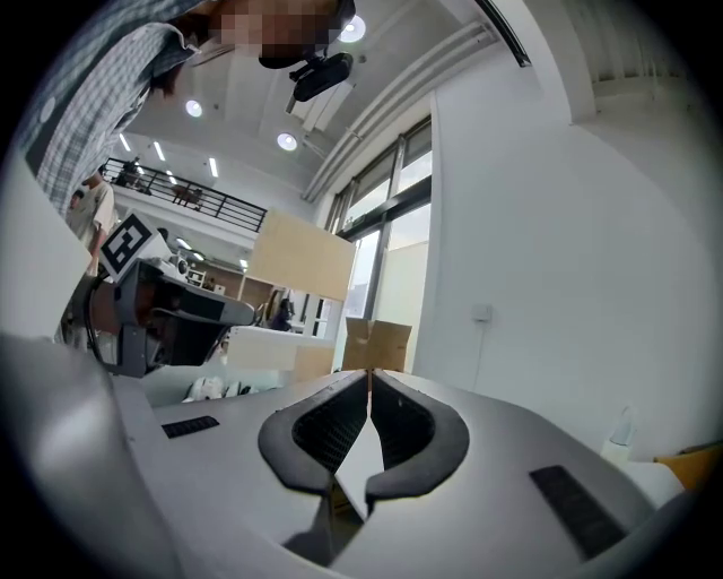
Prompt: Compare pixel (258, 251) with pixel (336, 265): which one is closer to the camera?
Response: pixel (258, 251)

Prompt: Compare pixel (302, 215) with pixel (343, 304): which one is closer to the camera?
Response: pixel (343, 304)

Prompt: Compare pixel (316, 347) with pixel (408, 209): which one is closer to the camera?
Response: pixel (316, 347)

